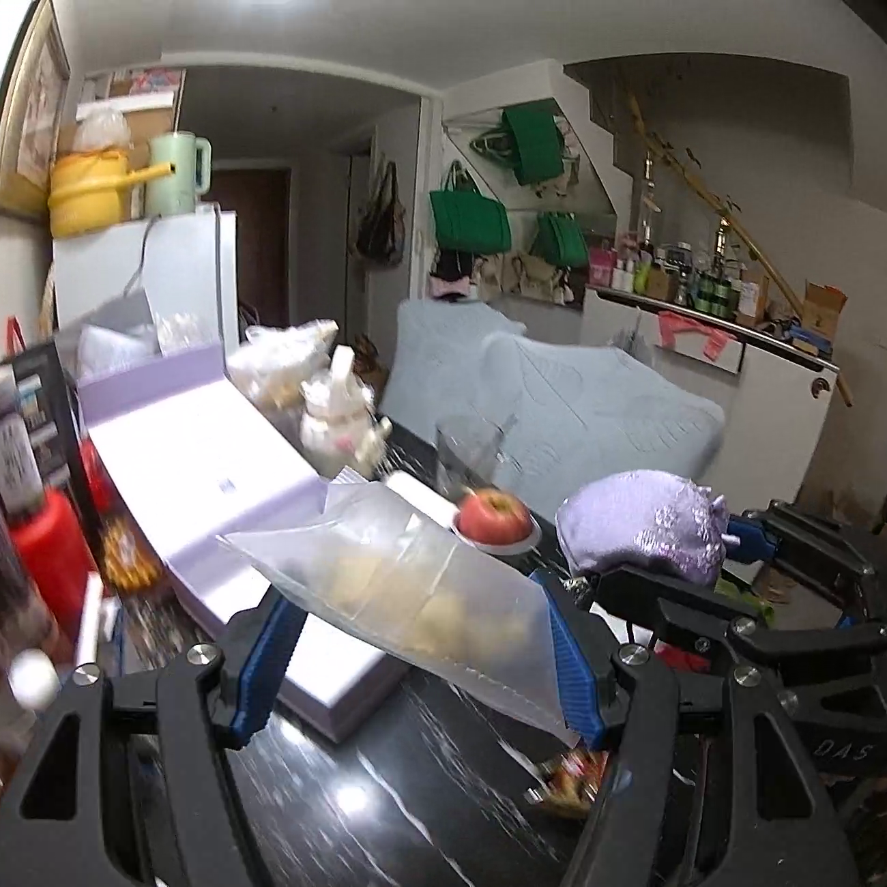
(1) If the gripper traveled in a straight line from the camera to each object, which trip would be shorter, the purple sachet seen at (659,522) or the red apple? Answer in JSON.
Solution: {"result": "the purple sachet"}
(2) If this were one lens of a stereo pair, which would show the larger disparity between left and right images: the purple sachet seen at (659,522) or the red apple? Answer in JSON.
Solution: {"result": "the purple sachet"}
